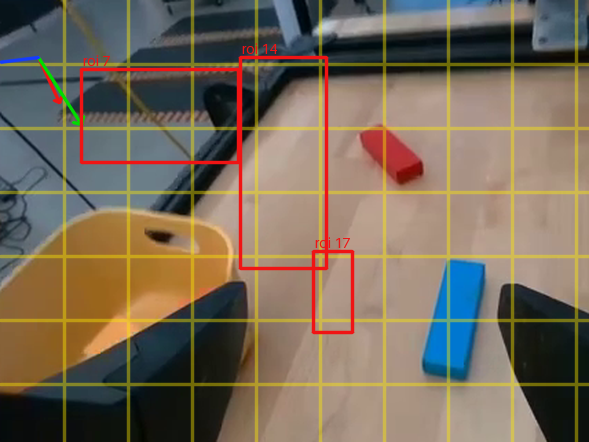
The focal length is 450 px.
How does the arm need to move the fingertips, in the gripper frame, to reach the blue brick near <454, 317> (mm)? 59 right, 80 down, 132 forward
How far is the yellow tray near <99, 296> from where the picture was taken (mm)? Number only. 321
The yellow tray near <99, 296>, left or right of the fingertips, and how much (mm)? 181 left
